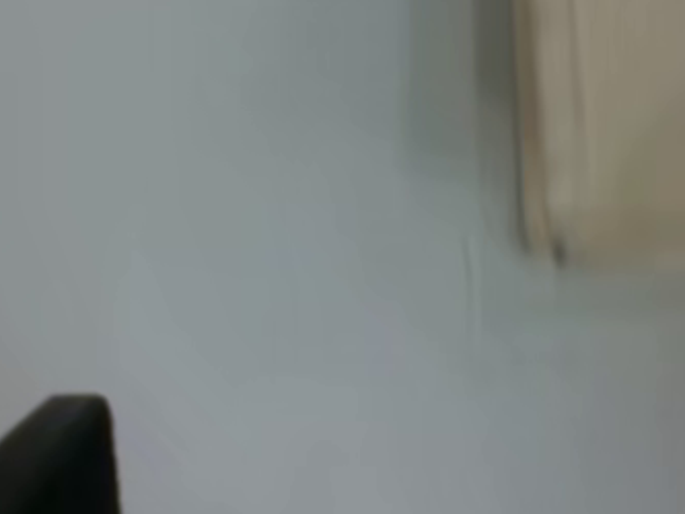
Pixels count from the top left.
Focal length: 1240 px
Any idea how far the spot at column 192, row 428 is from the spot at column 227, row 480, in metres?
approx 0.02 m
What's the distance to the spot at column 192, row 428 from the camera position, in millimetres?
Maybe 372 mm.
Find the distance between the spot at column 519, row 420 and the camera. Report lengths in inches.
The depth is 15 in.
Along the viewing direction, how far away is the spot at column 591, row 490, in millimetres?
Approximately 371 mm.
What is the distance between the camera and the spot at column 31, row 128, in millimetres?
That's 368 mm.
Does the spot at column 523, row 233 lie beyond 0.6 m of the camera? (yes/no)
no
